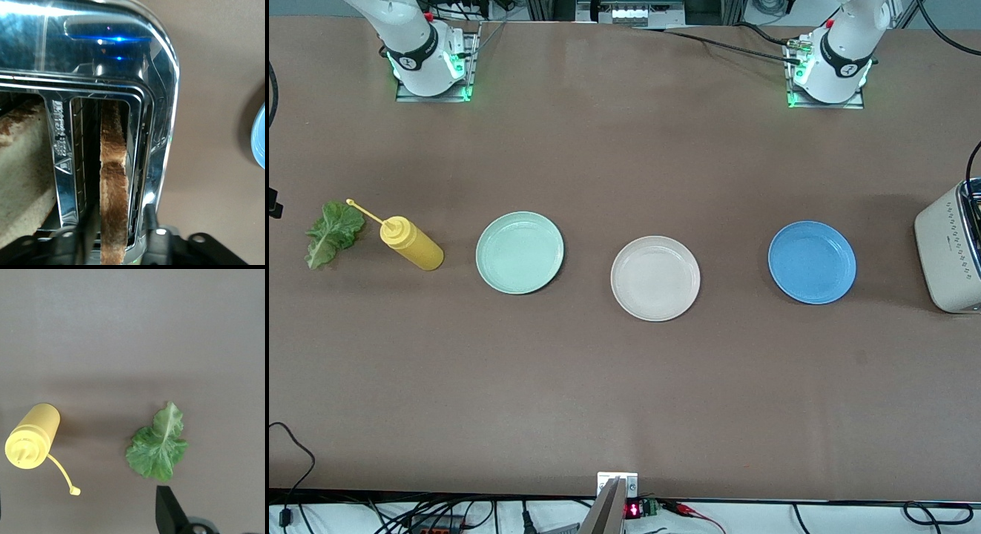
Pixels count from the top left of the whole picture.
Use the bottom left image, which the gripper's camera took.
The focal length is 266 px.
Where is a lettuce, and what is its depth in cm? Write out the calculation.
Pixel: (158, 449)
Edges: (141, 476), (178, 408)
Size in pixels = sqrt((178 - 141)^2 + (476 - 408)^2) = 77 px
True size: about 16.3 cm
Depth = focal length * true size / size in pixels = 266 * 16.3 / 77 = 56.3 cm
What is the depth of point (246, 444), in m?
0.559
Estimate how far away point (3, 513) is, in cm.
59.6
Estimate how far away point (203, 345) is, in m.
0.516
